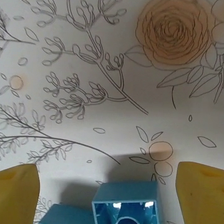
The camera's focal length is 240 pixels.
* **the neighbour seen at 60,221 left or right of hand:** left
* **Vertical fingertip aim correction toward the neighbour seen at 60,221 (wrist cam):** down
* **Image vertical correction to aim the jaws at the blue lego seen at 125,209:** down
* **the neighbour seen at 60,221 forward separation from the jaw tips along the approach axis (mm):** 15
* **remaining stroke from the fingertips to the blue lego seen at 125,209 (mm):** 14
